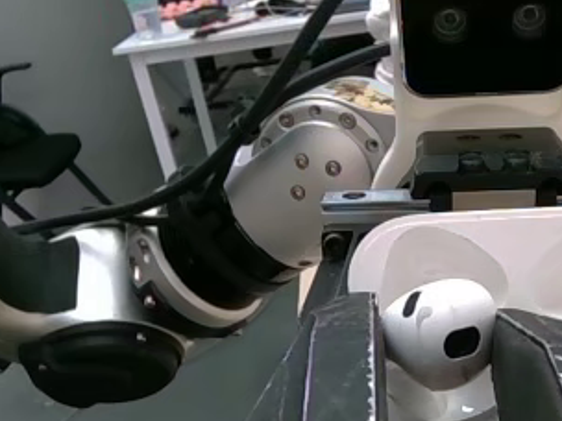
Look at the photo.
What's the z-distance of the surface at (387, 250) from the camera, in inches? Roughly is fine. 5 in
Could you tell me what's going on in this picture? A robot's dark gripper fingers are around a white earbud at a white tray, with a silver robot arm, a white table and a black chair behind.
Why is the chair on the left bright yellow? It isn't yellow; it's black.
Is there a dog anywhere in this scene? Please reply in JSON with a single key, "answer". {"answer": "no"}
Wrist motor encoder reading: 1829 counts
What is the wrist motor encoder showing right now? 1829 counts
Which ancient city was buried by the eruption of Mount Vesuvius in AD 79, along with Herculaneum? Pompeii
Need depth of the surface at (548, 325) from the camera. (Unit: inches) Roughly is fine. 3 in
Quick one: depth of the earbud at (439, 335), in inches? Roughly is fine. 4 in
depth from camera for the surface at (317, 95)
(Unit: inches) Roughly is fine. 10 in
